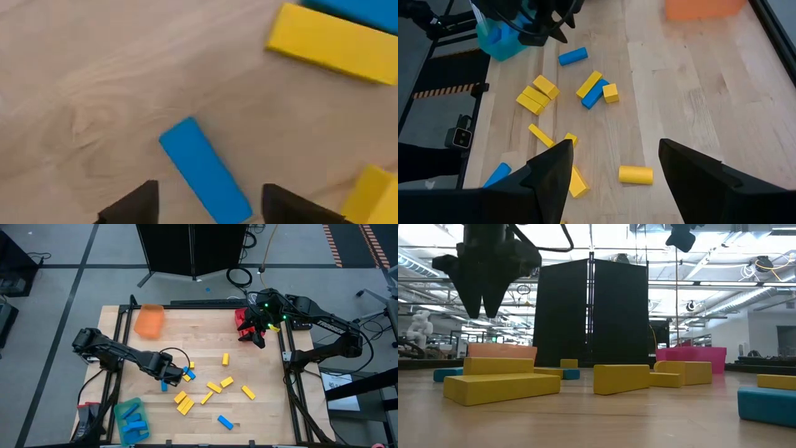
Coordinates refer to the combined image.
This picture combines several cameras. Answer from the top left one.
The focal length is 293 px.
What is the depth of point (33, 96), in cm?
19.1
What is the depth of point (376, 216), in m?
0.169
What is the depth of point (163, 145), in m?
0.179
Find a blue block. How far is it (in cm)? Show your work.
Pixel: (204, 172)
Edges: (189, 187), (224, 164)
Size in pixels = sqrt((224 - 189)^2 + (187 - 164)^2) = 42 px
Physical size ≈ 2.6 cm
Distance from the camera = focal length * physical size / size in pixels = 293 * 2.6 / 42 = 18.1 cm
